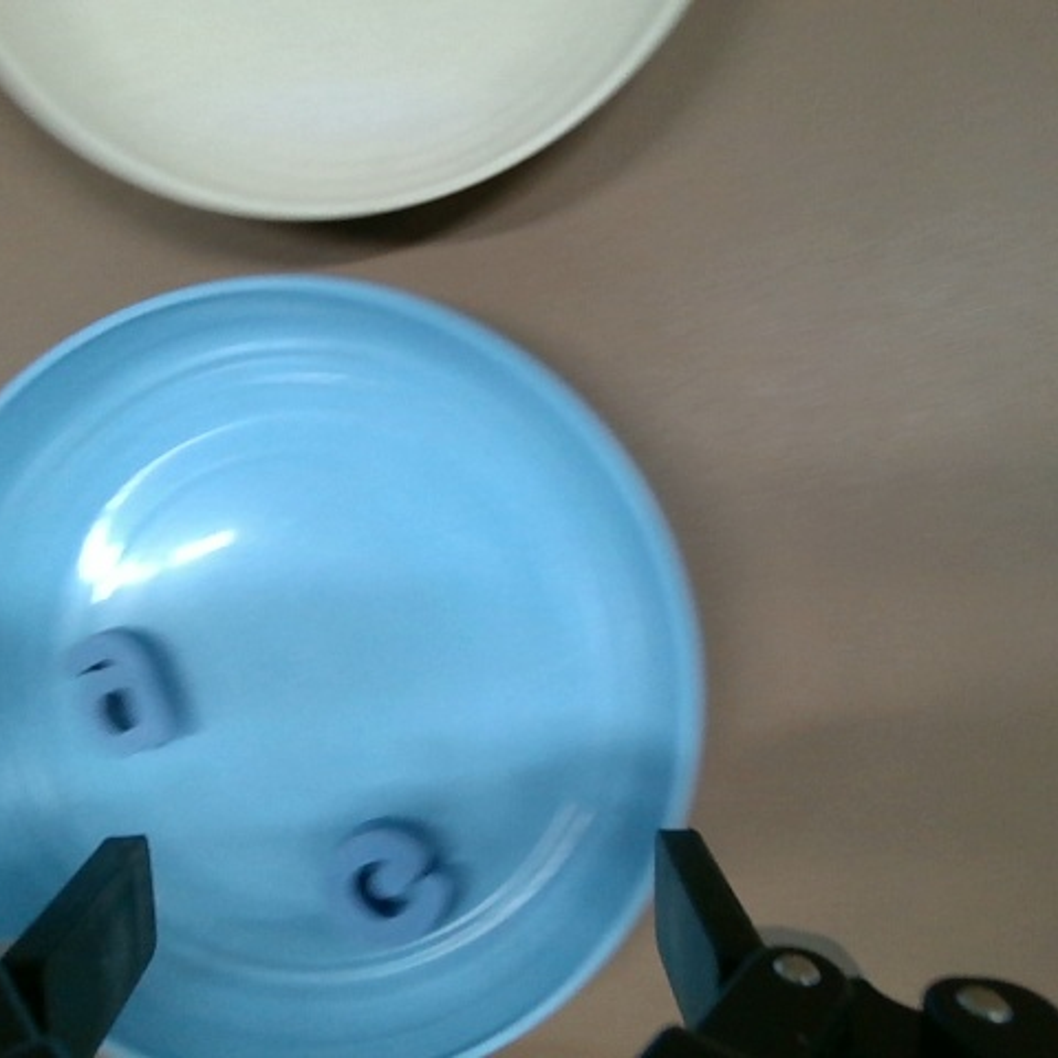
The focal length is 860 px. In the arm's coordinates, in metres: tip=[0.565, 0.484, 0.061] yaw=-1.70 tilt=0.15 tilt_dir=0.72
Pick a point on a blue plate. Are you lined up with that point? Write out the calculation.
Blue plate: at (285, 585)
Going straight down, the gripper lands at: (445, 757)
Error right in the image ≈ -0.042 m
Error up in the image ≈ 0.045 m
Image right, in the arm's axes = (cos(yaw), sin(yaw)) = (cos(-1.70), sin(-1.70)) = (-0.129, -0.992)
Image up, in the arm's axes = (-sin(yaw), cos(yaw)) = (0.992, -0.129)
Move = error right × image right + error up × image up = -0.042 × (-0.129, -0.992) + 0.045 × (0.992, -0.129) = (0.050, 0.036) m
Target = tip + move = (0.565, 0.484) + (0.050, 0.036) = (0.615, 0.520) m
Length of the move = √(0.050² + 0.036²) = 0.062 m
Lined up (within 0.02 m)? 0.062 ≥ 0.02, so no
